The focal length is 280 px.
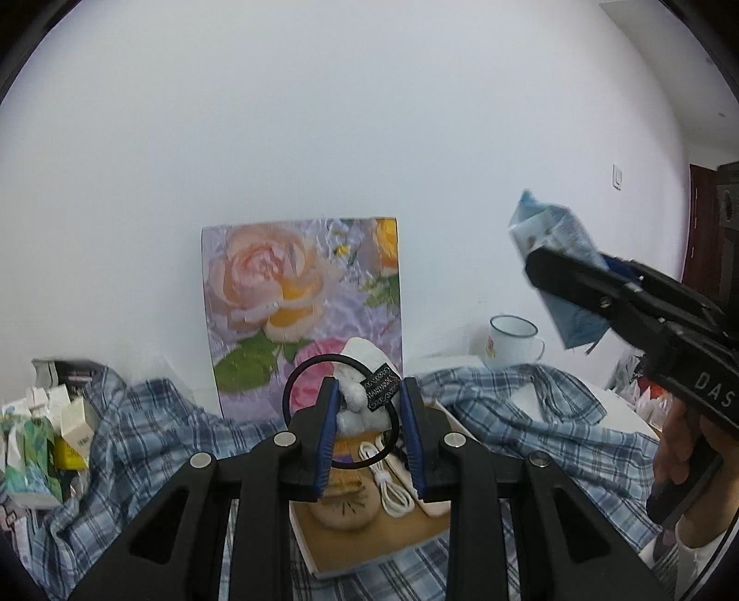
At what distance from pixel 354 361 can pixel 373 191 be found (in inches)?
15.58

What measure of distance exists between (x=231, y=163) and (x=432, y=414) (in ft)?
1.437

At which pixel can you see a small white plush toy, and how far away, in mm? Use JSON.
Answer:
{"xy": [356, 406], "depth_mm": 121}

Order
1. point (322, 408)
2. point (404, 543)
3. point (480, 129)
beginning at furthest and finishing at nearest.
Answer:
point (480, 129), point (404, 543), point (322, 408)

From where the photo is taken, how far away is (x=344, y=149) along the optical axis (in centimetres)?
40.8

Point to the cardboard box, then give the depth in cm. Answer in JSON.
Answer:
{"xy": [370, 550], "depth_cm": 21.9}

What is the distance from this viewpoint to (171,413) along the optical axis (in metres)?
0.331

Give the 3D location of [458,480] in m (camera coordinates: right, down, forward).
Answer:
(0.025, 0.047, 0.066)

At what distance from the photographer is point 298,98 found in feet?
1.146

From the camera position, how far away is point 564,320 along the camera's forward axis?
0.338ft

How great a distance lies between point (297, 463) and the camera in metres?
0.074

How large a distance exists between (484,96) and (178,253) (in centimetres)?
66.8

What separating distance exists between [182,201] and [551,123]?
0.866m

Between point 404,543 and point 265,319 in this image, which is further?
point 265,319

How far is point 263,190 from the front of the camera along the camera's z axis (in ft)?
1.276

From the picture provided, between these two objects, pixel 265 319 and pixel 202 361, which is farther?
pixel 202 361

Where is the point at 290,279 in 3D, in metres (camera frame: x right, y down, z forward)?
(-0.113, -0.047, 0.395)

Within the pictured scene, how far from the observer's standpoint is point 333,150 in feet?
1.323

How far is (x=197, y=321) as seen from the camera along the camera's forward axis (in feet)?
1.367
